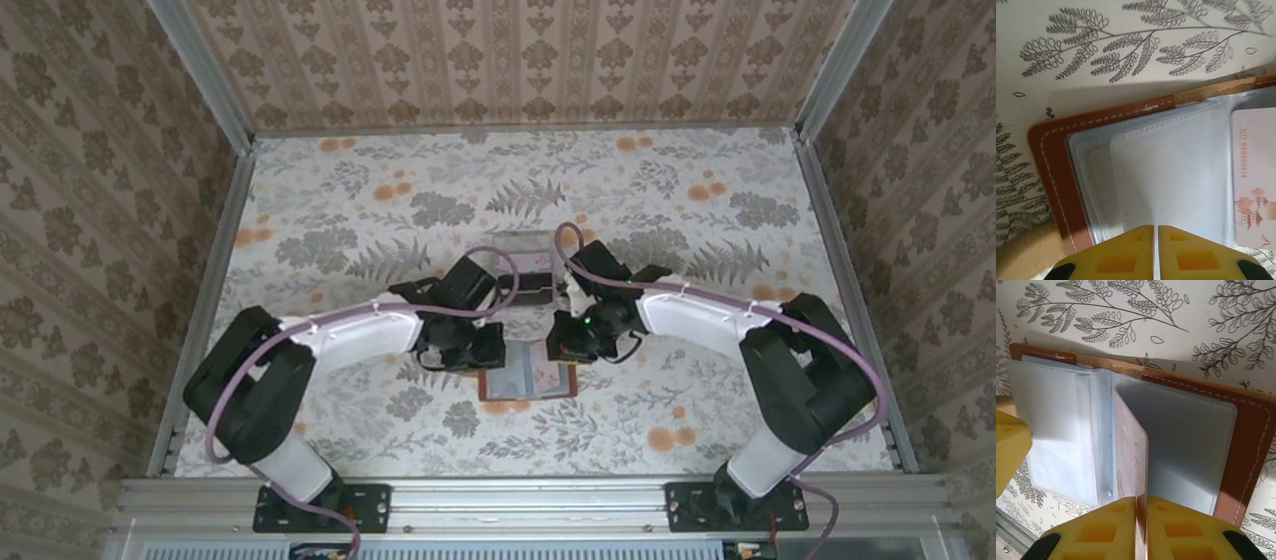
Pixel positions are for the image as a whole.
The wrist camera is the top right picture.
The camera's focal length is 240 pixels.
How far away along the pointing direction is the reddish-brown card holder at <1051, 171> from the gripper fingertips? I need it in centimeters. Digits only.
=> 0.7
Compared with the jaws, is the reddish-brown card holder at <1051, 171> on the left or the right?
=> left
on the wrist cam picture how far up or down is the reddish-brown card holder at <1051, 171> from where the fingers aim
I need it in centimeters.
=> 2.5 up
